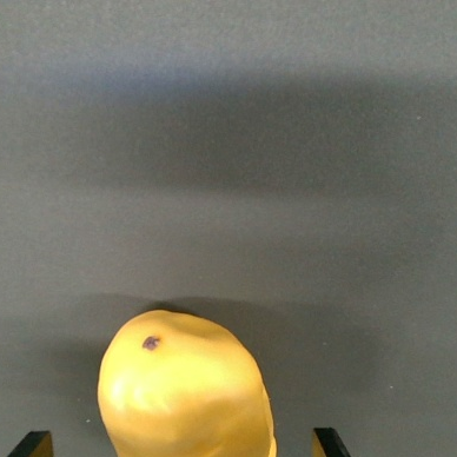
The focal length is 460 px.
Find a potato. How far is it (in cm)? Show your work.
Pixel: (186, 419)
Endpoints: (111, 440), (265, 389)
Span in pixels = sqrt((265 - 111)^2 + (440 - 389)^2) = 162 px
Physical span: about 5.4 cm
Depth = focal length * physical span / span in pixels = 460 * 5.4 / 162 = 15.3 cm
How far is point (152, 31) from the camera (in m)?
0.122
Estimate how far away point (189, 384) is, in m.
0.140
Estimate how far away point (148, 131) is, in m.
0.135
